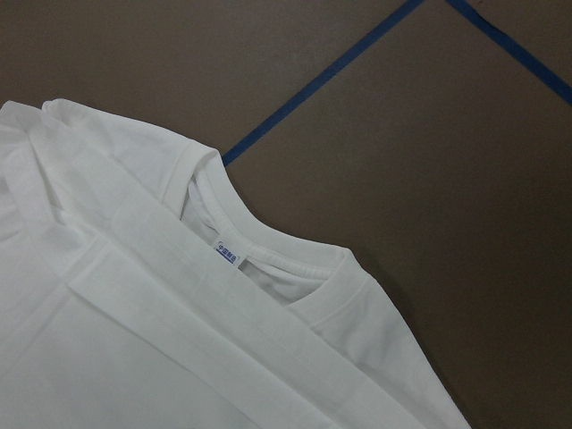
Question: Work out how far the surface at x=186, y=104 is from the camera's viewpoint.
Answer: Maybe 36.9 cm.

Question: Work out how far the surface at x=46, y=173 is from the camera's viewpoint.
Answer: Maybe 39.2 cm.

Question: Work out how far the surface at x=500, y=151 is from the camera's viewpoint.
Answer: Maybe 29.7 cm.

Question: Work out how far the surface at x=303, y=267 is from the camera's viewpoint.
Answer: Maybe 30.7 cm.

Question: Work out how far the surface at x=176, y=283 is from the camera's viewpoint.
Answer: Maybe 33.1 cm.

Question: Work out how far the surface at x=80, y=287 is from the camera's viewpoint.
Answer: Maybe 35.5 cm.

